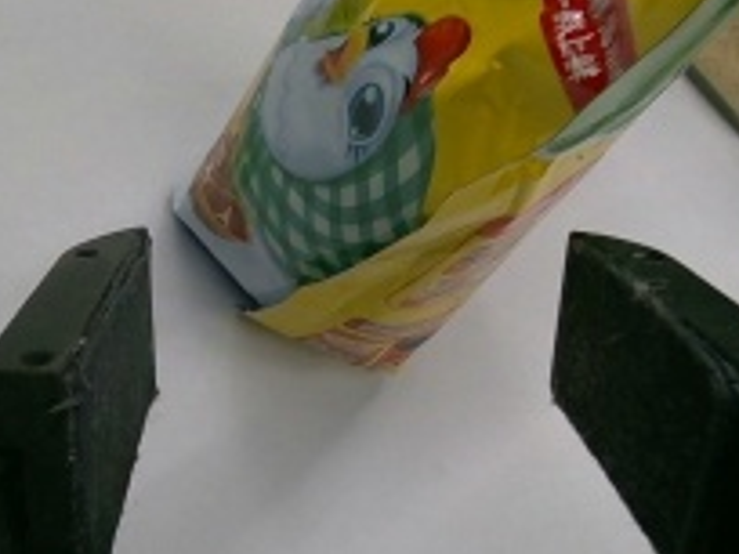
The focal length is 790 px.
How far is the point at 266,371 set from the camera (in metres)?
0.190

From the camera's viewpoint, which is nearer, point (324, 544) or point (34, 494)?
point (34, 494)

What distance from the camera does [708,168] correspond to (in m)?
0.315

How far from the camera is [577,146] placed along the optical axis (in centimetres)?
11.0

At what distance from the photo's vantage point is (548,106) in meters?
0.109

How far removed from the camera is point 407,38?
12.9 centimetres

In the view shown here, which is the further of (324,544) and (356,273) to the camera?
(324,544)

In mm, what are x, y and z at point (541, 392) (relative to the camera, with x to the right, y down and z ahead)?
(48, 33, 229)

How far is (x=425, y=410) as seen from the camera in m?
0.208

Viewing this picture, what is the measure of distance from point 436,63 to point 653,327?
55 millimetres

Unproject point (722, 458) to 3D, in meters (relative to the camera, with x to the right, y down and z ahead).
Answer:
(0.033, 0.017, 0.078)

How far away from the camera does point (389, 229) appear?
0.133 m

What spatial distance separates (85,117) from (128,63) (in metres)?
0.024

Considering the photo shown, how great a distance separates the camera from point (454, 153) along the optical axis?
12.0 centimetres

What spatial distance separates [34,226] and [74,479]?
123 millimetres

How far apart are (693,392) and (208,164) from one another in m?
0.125

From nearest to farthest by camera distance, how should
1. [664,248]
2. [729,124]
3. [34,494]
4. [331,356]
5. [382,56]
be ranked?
[34,494], [382,56], [331,356], [664,248], [729,124]

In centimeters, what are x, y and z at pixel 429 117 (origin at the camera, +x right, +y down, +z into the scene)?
(0.9, -2.4, 12.3)

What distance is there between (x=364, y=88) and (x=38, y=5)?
124mm

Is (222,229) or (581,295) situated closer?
(581,295)

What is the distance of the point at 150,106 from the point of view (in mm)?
210

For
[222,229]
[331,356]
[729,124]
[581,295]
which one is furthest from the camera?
[729,124]

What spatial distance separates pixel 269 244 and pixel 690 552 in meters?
0.099
